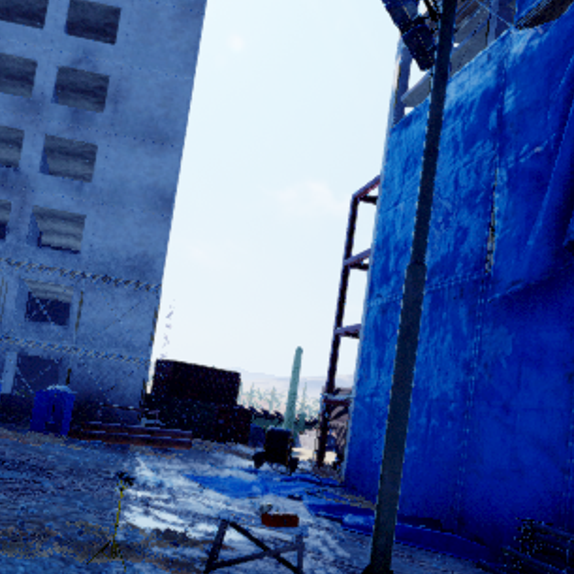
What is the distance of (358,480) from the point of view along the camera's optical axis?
24790mm

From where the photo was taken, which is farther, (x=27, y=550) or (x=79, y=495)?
(x=79, y=495)

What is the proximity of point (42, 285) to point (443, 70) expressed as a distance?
96.5 feet

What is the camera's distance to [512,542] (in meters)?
16.3

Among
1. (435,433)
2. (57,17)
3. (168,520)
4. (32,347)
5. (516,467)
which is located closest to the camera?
(168,520)

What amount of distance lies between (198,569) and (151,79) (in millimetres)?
29774

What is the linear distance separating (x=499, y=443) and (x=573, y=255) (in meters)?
5.27

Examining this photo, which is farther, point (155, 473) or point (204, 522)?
point (155, 473)

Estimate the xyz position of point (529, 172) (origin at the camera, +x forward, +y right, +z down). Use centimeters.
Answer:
(1874, 640, -305)

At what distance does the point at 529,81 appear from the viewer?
19.7 meters

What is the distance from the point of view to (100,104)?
3774 cm

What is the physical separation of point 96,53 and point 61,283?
13.0 meters

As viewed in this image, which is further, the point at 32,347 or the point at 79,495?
the point at 32,347

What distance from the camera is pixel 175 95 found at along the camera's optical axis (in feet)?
113

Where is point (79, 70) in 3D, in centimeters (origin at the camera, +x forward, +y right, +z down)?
(3298, -1164, -1198)

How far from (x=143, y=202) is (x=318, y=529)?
22191 millimetres

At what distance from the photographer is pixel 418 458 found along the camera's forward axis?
69.3ft

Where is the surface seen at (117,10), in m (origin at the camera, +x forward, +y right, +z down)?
(34.35, -9.81, -15.58)

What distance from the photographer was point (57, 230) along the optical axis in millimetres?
37678

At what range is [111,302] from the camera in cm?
3148

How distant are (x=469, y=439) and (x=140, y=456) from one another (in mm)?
13396

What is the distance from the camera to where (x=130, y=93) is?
33.6 m

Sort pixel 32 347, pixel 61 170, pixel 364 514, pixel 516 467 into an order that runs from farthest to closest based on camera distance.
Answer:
1. pixel 61 170
2. pixel 32 347
3. pixel 364 514
4. pixel 516 467
